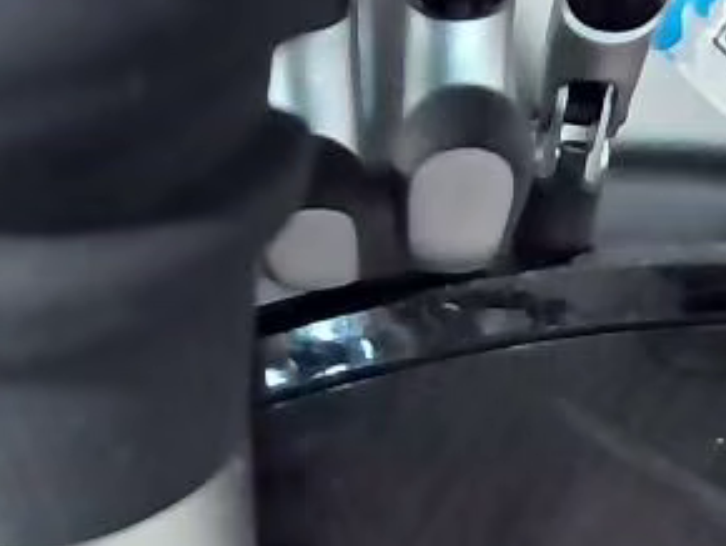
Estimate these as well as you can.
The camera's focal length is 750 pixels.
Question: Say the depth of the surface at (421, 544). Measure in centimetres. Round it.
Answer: ~12 centimetres

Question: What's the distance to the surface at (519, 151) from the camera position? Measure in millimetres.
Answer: ~95 millimetres

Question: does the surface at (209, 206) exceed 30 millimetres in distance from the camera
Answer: yes

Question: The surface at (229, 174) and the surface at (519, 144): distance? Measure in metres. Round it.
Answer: ~0.05 metres

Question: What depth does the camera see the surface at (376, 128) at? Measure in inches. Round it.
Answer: ~4 inches

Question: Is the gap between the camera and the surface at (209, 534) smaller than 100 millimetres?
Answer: yes

